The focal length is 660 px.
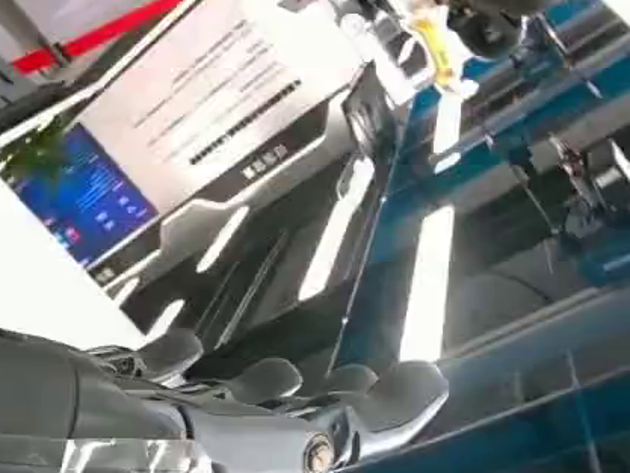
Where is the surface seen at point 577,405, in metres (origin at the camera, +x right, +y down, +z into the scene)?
(0.785, 0.507, 2.012)

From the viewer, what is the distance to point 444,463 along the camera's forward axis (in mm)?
2202

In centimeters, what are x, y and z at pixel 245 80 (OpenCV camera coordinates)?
(-67.5, -149.6, 620.8)

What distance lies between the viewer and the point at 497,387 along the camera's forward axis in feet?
7.925

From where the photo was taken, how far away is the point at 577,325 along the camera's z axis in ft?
7.281

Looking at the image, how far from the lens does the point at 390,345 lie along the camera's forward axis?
125.28 inches

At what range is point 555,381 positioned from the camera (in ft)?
7.802

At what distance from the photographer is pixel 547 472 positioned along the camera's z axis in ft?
6.921

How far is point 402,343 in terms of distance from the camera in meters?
2.835

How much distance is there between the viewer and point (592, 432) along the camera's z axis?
204.1 centimetres

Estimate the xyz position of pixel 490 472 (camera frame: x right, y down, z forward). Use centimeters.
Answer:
(56.8, 76.9, 218.1)

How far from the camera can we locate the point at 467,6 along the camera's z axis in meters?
1.847
